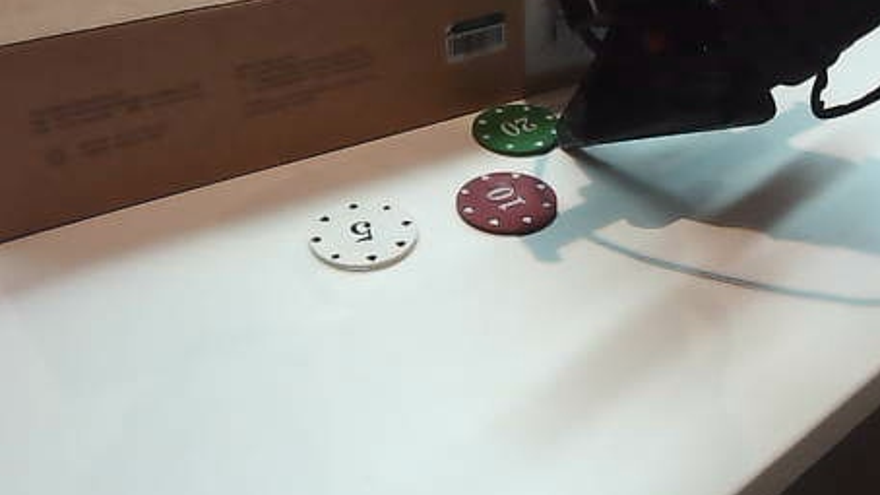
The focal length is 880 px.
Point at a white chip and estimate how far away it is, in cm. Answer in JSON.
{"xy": [359, 235], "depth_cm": 31.2}
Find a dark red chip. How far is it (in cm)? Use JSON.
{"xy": [499, 202], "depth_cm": 33.1}
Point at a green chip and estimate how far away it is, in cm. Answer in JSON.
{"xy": [510, 129], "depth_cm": 37.3}
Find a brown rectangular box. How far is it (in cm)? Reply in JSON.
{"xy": [111, 84], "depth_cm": 29.5}
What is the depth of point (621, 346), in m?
0.279
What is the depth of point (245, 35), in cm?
31.1
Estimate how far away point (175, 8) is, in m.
0.297
